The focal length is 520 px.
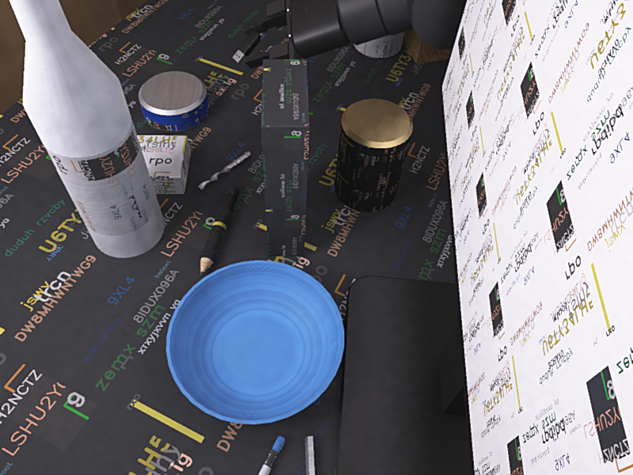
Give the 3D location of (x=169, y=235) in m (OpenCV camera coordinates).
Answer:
(-0.161, -0.002, 0.572)

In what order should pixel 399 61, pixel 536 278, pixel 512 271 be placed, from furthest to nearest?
pixel 399 61 > pixel 512 271 > pixel 536 278

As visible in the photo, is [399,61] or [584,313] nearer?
[584,313]

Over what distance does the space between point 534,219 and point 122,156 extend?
13.46 inches

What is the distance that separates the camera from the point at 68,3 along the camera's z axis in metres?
0.70

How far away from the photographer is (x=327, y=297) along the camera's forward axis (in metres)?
0.49

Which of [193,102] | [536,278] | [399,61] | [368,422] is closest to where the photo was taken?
[536,278]

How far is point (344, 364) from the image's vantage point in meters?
0.48

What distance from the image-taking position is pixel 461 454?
1.446ft

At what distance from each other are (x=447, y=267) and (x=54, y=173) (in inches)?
18.41

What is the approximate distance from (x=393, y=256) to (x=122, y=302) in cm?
28.6

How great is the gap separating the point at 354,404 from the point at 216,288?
0.17 metres

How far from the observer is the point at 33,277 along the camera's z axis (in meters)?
0.53

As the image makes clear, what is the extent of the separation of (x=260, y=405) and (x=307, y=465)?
2.48 inches

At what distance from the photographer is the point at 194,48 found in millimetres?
772

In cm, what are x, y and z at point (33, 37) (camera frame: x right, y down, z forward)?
(-19.9, -14.1, 36.7)

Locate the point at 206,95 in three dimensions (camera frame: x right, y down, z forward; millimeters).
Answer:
(-141, -182, 666)

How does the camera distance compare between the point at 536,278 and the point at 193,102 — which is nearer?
the point at 536,278

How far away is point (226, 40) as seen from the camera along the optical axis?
2.581ft

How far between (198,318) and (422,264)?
0.24m

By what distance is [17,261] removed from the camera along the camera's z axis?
54.5cm

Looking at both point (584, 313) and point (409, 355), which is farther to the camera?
point (409, 355)

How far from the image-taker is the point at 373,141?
515mm
